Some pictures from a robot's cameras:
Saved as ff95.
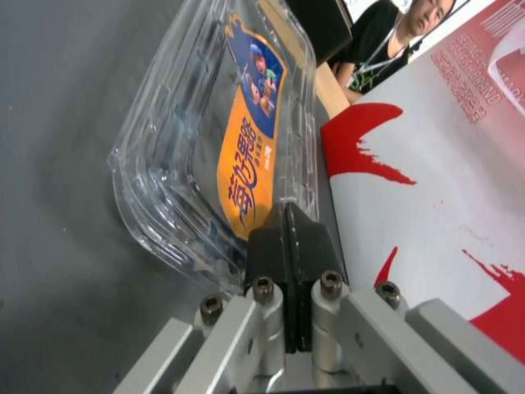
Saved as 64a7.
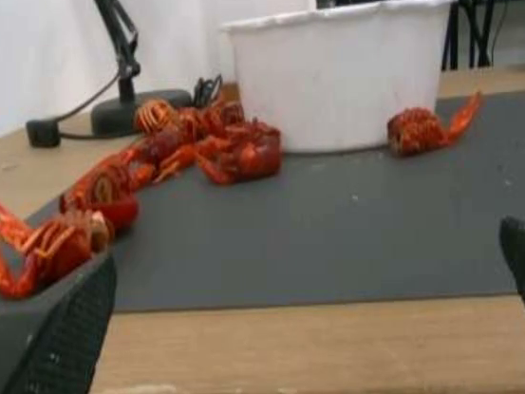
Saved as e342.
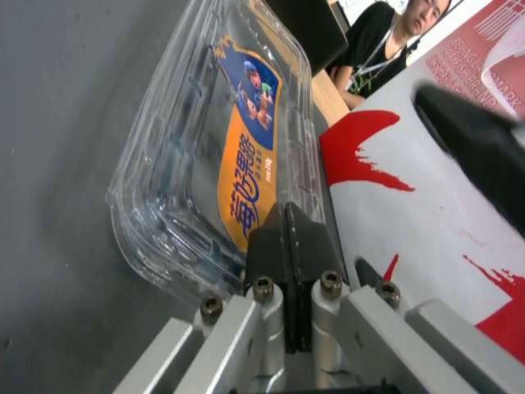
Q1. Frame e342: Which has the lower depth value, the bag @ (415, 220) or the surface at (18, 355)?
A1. The surface at (18, 355)

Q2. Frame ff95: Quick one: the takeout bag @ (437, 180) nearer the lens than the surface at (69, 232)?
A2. No

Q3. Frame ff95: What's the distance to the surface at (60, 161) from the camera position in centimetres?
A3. 9 centimeters

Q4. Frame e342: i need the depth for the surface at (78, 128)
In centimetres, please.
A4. 11 centimeters

